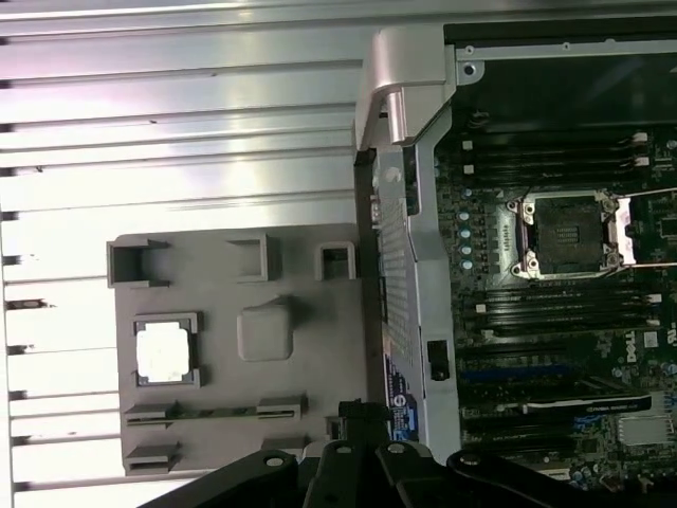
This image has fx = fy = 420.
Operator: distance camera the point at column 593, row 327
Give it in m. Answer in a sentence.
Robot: The camera sees the point at column 593, row 327 at a depth of 0.357 m.
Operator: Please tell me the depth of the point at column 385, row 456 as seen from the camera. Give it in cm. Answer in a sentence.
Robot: From where the picture was taken, the point at column 385, row 456 is about 11.3 cm away.
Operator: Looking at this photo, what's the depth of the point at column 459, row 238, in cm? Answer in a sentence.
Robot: Seen from the camera, the point at column 459, row 238 lies at a depth of 35.7 cm.
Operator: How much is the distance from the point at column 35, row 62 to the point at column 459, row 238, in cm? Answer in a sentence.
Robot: Between the point at column 35, row 62 and the point at column 459, row 238, the distance is 40.9 cm.
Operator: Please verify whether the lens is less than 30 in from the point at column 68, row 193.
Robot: yes
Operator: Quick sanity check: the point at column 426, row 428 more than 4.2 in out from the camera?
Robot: yes
